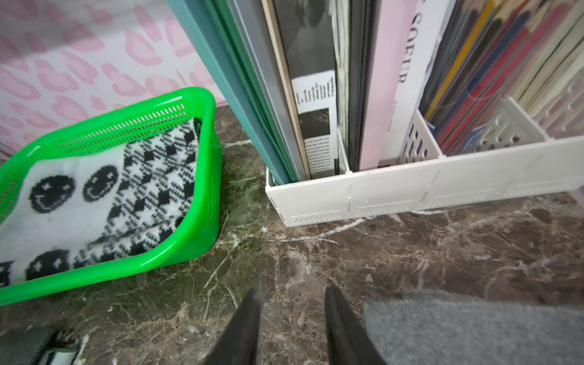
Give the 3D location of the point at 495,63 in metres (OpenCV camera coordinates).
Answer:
(0.153, -0.083, 0.151)

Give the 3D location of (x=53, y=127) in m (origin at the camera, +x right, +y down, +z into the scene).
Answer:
(-0.619, -0.136, 0.533)

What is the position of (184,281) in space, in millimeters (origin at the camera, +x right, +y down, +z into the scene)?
(-139, 121, 268)

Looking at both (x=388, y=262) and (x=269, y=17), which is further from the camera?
(x=388, y=262)

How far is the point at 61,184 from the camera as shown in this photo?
13.36 inches

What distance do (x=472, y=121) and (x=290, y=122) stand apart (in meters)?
0.173

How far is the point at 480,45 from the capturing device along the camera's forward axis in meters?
0.148

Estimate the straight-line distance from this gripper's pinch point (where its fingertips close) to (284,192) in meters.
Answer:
0.117

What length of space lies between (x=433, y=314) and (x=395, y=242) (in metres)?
0.081

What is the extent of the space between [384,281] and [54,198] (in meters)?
0.499

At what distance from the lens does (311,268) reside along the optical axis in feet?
0.793

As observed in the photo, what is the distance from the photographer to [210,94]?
30.5 centimetres

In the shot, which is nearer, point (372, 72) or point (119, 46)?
point (372, 72)

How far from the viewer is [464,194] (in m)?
0.220

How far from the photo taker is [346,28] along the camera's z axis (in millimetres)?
130

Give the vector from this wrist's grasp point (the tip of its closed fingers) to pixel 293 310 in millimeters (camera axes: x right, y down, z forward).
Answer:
(4, 79, 129)

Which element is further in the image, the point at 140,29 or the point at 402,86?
the point at 140,29

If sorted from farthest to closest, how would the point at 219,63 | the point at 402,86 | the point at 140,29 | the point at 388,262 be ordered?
1. the point at 140,29
2. the point at 388,262
3. the point at 402,86
4. the point at 219,63

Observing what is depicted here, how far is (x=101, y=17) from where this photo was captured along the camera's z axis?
364 millimetres

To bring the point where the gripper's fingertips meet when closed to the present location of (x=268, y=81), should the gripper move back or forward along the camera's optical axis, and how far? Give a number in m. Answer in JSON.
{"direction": "forward", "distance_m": 0.047}

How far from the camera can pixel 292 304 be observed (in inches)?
8.92

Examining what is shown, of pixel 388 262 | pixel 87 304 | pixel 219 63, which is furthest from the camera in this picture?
pixel 87 304

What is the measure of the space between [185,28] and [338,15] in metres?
0.094

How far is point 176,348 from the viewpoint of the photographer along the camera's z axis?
230mm

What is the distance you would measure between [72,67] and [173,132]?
1.053 ft

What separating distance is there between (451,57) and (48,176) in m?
0.566

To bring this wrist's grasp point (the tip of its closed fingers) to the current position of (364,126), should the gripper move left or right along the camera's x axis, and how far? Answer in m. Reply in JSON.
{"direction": "right", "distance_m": 0.059}
